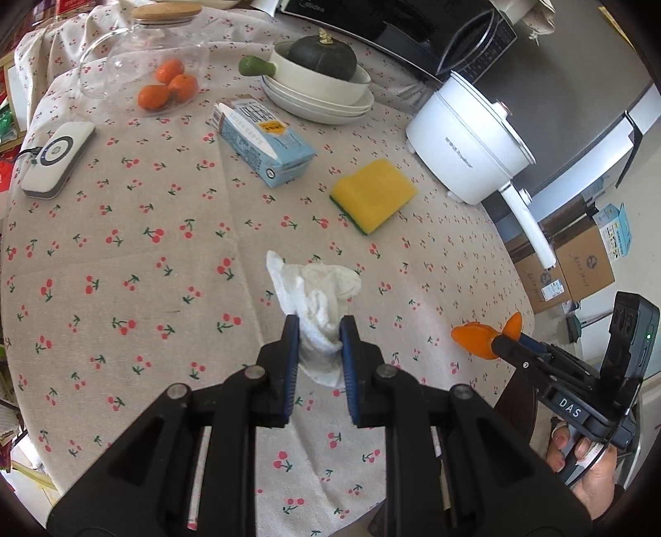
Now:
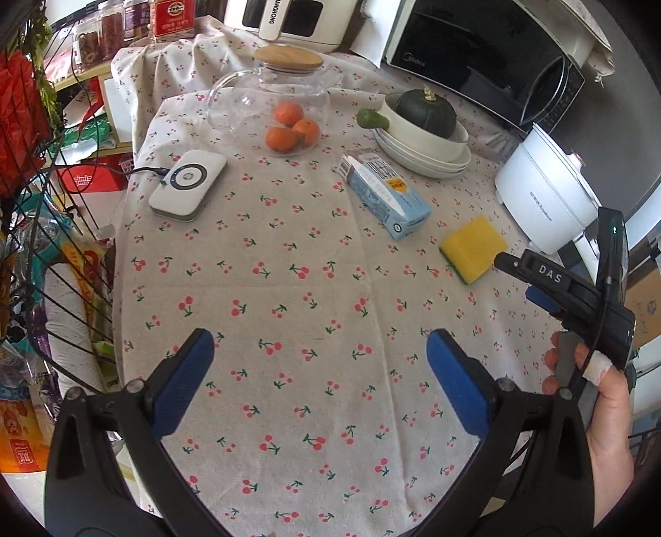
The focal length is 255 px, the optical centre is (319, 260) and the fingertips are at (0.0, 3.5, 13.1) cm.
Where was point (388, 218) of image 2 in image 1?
[261, 164]
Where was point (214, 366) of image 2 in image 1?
[74, 354]
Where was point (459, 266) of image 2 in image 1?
[354, 214]
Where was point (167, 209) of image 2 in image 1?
[33, 188]
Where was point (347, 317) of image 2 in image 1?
[208, 283]
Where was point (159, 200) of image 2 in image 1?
[28, 180]
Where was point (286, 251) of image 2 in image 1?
[141, 214]
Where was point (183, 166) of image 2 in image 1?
[53, 140]
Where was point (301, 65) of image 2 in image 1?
[174, 14]
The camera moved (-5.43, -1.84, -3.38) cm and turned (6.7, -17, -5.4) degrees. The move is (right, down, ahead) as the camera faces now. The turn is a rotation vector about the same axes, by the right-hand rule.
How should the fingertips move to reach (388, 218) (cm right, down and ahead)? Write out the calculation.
Same point in image 1: (261, 164)
Lens distortion: too large to triangulate
Estimated depth ≈ 26.7 cm
Right of the camera ≈ 7.5 cm
Down from the camera ≈ -4.5 cm
From the fingertips = (right, down, depth) - fingertips = (7.5, -4.5, 26.7) - (0.0, 3.5, 13.1) = (7.5, -8.0, 13.6) cm
Between the fingers? no
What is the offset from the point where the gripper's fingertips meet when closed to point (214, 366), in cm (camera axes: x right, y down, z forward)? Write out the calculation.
Same point in image 1: (74, 354)
Lens distortion: too large to triangulate
Estimated depth ≈ 17.3 cm
Right of the camera ≈ -8.1 cm
Down from the camera ≈ 8.2 cm
From the fingertips = (right, down, depth) - fingertips = (-8.1, 8.2, 17.3) - (0.0, 3.5, 13.1) = (-8.1, 4.7, 4.2) cm
Between the fingers? no
